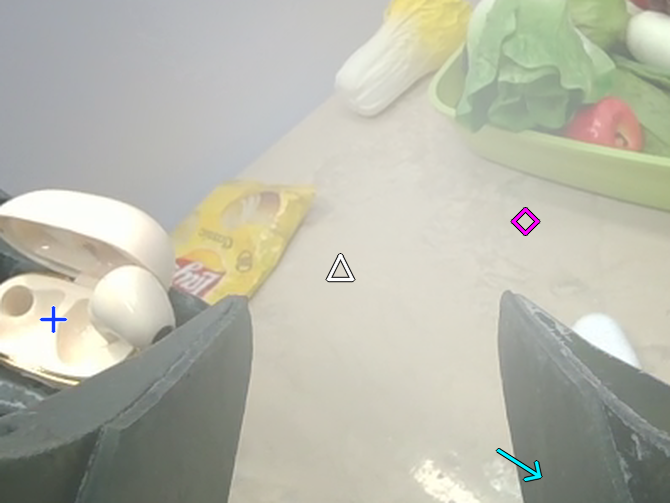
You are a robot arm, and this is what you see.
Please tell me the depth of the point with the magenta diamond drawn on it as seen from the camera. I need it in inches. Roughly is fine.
24 in
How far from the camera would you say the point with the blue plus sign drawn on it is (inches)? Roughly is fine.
6 in
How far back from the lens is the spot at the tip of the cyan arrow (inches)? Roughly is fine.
4 in
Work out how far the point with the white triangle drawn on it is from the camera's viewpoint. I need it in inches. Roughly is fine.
26 in
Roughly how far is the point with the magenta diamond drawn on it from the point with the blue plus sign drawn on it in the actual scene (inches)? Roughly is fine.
20 in
